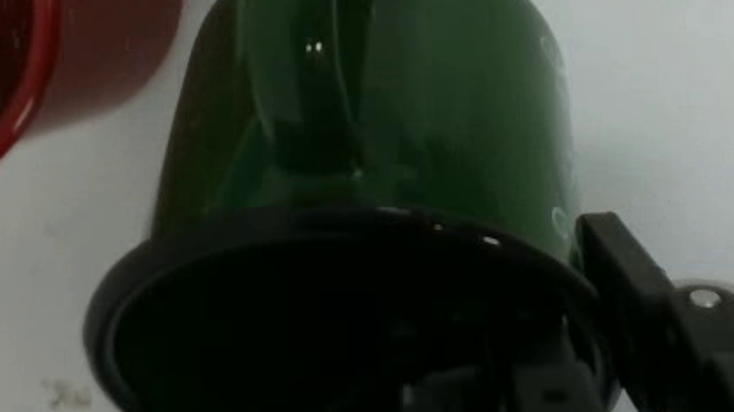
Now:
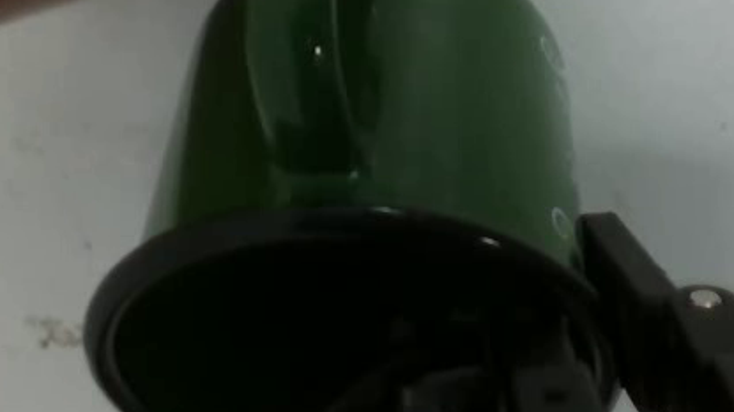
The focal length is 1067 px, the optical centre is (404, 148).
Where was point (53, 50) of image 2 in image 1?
[81, 155]
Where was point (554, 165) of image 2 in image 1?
moved
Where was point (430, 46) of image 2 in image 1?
moved
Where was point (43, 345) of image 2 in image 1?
[54, 406]
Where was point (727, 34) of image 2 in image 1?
[626, 159]
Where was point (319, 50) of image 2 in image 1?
moved
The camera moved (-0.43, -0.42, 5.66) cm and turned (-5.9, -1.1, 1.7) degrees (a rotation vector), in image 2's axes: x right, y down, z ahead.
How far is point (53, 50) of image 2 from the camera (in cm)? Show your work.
In image 1: (81, 155)
Lens distortion: small
Without the rotation = (81, 155) rotated by (5.9, 1.1, -1.7) degrees = (101, 54)
Parallax in x = 101 - 53 = 48 px
Pixels from centre = 101 - 404 = -303 px
Depth = (focal length · move right - pixels from centre · move ahead) / parallax = (1067 · (-0.43) - (-303) · 5.66) / 48 = (-458.81 - (-1714.98)) / 48 = 1256.17 / 48 = 26.2 cm
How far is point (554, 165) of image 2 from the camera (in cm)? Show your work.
In image 1: it moved, so can't triangulate
Depth ≈ 17.7 cm
